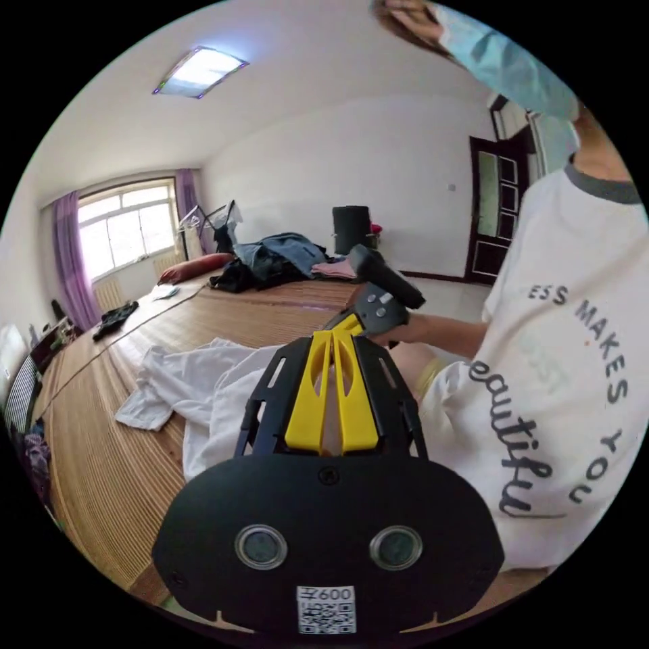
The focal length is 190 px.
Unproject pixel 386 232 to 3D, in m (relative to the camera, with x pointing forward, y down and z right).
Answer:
(3.144, -1.801, 1.063)

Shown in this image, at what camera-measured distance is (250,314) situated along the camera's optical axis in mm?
890

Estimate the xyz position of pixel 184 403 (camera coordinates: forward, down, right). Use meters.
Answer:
(0.441, 0.211, -0.420)

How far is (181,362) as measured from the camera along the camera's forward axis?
59.8 cm

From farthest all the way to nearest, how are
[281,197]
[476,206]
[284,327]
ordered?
[281,197] > [476,206] > [284,327]

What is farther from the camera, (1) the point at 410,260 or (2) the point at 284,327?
(1) the point at 410,260

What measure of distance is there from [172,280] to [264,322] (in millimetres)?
1565

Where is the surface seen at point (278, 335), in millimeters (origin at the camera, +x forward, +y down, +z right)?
(732, 18, -192)

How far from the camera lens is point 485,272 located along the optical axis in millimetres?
2856

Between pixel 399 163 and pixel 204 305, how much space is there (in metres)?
3.570

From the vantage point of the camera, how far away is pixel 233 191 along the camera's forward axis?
3.534 meters

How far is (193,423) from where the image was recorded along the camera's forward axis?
1.284ft

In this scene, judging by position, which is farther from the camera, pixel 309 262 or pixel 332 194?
pixel 332 194

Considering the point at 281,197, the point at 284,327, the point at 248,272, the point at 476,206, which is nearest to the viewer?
the point at 284,327

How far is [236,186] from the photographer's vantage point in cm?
344.4

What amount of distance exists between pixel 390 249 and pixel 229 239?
121.61 inches

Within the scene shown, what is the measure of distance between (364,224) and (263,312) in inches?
92.94

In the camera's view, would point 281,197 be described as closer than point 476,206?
No

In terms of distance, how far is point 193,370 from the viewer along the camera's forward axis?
1.855 ft

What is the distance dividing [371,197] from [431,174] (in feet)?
3.801

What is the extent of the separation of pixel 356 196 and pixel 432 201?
134.7 centimetres

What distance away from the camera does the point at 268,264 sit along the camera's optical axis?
118.0cm

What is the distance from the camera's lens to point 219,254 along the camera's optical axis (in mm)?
1962
